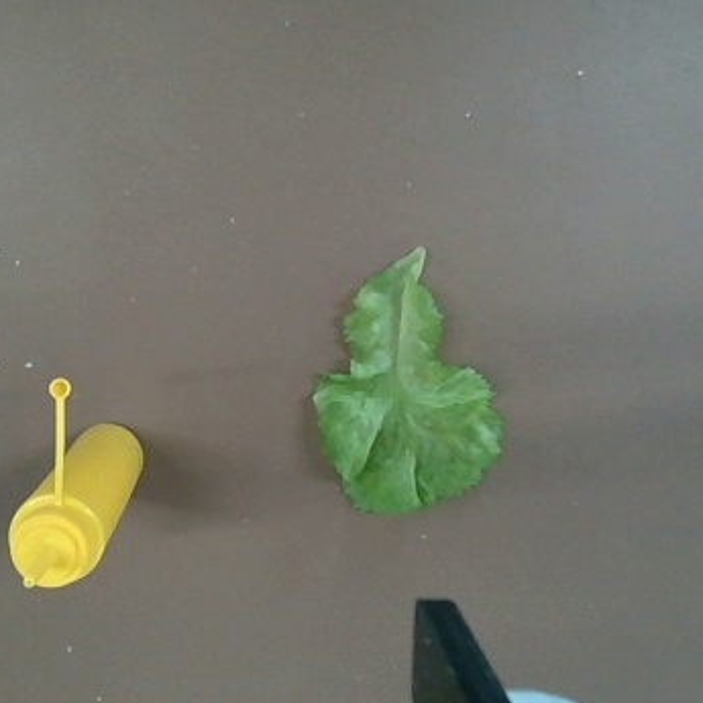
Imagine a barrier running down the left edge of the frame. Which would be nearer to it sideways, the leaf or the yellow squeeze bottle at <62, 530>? The yellow squeeze bottle.
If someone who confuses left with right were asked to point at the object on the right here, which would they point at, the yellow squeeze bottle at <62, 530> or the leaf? The yellow squeeze bottle.
